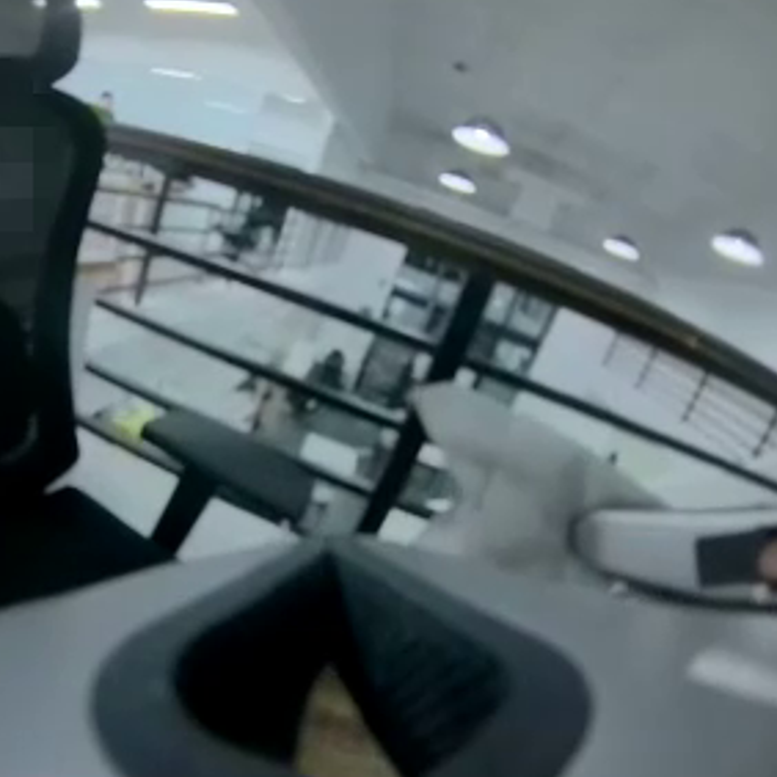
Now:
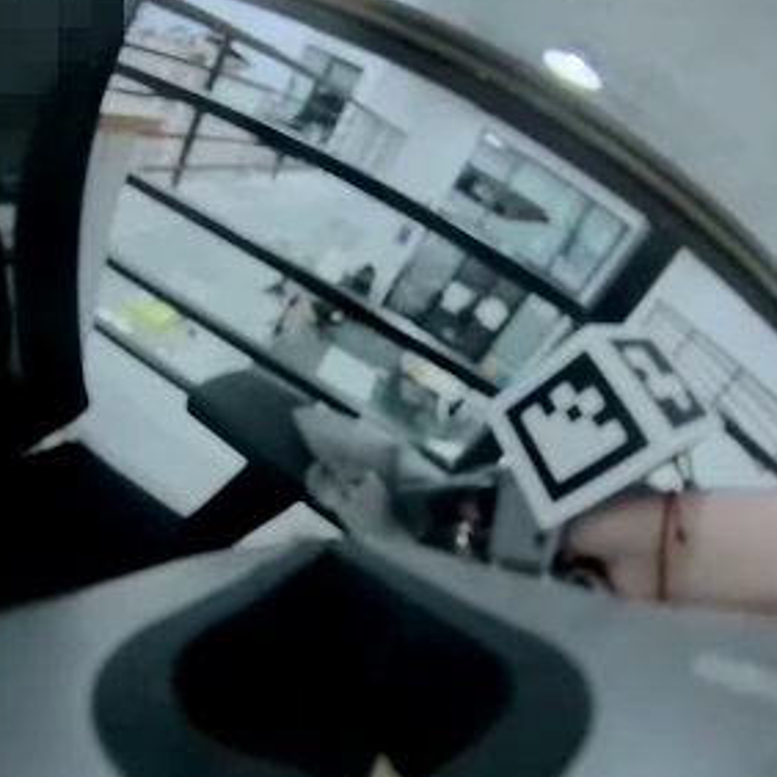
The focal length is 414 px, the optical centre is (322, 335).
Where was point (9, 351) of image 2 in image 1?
[33, 414]
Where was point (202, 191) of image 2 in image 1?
[163, 303]
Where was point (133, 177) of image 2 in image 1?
[99, 300]
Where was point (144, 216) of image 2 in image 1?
[113, 330]
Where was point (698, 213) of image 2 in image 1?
[499, 255]
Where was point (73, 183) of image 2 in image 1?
[65, 313]
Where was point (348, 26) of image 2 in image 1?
[233, 180]
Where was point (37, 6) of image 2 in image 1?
[36, 217]
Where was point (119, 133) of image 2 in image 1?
[90, 273]
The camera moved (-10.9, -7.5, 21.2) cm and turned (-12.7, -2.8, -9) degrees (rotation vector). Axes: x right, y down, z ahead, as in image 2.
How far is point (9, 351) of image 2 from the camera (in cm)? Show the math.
Same point in image 1: (33, 414)
Lens distortion: too large to triangulate
Depth by eye ≈ 27.9 cm
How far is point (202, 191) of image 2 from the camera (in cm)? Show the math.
Same point in image 1: (163, 303)
Lens distortion: small
Without the rotation = (163, 303) rotated by (12.7, 2.8, 9) degrees = (193, 185)
Parallax in x = 193 - 202 = -9 px, too small to triangulate
Depth by eye ≈ 224.2 cm
